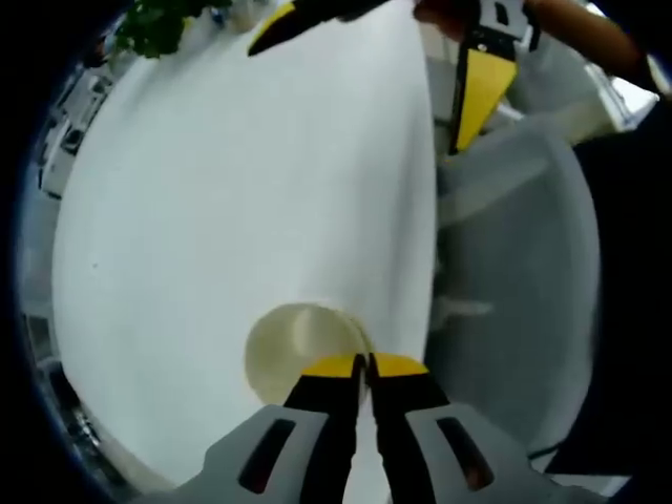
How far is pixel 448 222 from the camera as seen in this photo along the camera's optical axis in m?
0.259

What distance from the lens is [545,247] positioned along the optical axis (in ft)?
0.502

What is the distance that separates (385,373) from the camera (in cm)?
8.8

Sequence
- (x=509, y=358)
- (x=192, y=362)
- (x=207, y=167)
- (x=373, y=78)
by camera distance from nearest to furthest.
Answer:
(x=509, y=358) < (x=192, y=362) < (x=207, y=167) < (x=373, y=78)

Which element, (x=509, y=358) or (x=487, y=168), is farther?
(x=487, y=168)

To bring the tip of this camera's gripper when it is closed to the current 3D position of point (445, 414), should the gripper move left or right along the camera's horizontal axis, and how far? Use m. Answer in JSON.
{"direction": "right", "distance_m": 0.030}

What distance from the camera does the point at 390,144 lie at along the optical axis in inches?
9.91

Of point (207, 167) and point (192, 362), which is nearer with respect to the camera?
point (192, 362)

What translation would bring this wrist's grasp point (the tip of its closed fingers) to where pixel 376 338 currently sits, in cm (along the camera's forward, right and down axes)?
(10.4, 2.1, 3.6)

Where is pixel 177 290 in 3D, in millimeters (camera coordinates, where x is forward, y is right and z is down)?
(211, -229, 40)

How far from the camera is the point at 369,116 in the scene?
0.254 meters

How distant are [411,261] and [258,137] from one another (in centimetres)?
24.8

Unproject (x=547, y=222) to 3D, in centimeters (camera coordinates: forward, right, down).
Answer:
(15.0, 17.3, -3.3)

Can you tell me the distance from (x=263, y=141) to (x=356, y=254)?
0.621 feet

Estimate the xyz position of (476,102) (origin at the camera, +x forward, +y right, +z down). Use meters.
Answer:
(0.060, 0.044, -0.058)

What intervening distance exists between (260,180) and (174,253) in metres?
0.150

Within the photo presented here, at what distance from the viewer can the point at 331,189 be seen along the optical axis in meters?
0.239

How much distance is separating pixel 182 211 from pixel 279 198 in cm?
14.5

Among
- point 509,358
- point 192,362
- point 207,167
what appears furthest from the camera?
point 207,167

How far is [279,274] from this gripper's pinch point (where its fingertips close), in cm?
13.5

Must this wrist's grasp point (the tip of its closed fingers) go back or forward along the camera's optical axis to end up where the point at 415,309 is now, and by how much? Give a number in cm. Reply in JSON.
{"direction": "forward", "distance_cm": 11.0}

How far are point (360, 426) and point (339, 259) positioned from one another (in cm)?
20.4

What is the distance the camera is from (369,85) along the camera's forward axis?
0.856 ft

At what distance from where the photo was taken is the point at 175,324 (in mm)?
206

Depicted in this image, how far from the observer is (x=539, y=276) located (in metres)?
0.158

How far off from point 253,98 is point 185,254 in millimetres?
245

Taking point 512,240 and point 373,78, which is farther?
point 373,78
